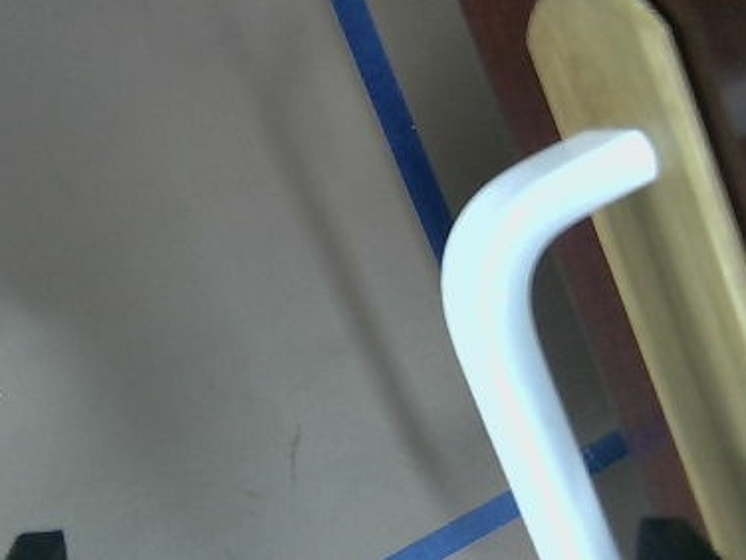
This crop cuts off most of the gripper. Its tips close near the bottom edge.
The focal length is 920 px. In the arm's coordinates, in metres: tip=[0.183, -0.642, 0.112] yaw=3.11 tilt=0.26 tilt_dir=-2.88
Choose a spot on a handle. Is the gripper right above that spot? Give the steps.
Handle: at (506, 227)
Where the gripper would land: (221, 398)
Gap right in the picture ≈ 0.008 m
Gap up in the picture ≈ 0.057 m
Picture right, in the arm's axes = (cos(yaw), sin(yaw)) = (cos(3.11), sin(3.11)) = (-1.000, 0.032)
Picture up, in the arm's axes = (-sin(yaw), cos(yaw)) = (-0.032, -1.000)
Move = gap right × picture right + gap up × picture up = 0.008 × (-1.000, 0.032) + 0.057 × (-0.032, -1.000) = (-0.010, -0.057) m
Goal = tip + move = (0.183, -0.642) + (-0.010, -0.057) = (0.173, -0.699) m
Length of the move = √((-0.010)² + (-0.057)²) = 0.058 m
Lined up (within 0.02 m)? 0.058 ≥ 0.02, so no
